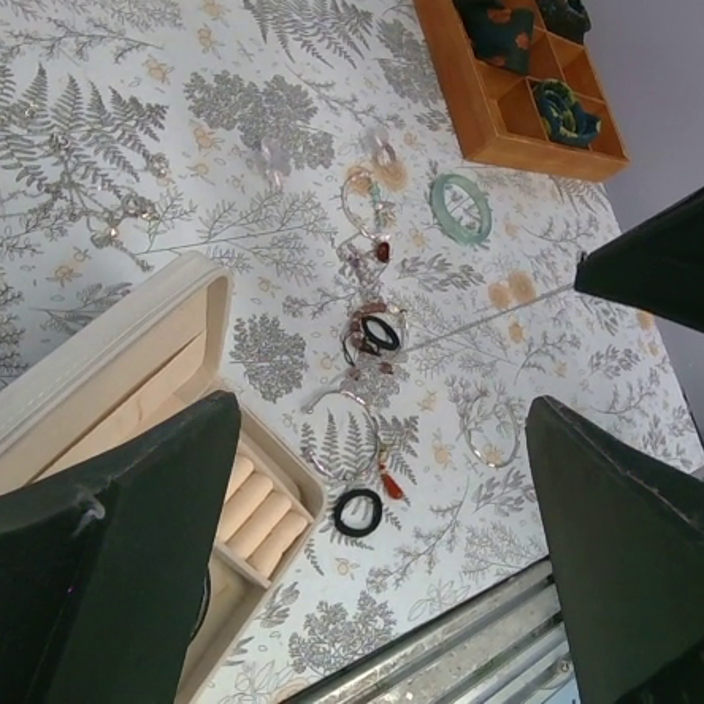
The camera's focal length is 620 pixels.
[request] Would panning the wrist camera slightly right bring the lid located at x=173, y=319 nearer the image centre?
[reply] no
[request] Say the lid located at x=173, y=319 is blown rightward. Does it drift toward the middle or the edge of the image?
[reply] the middle
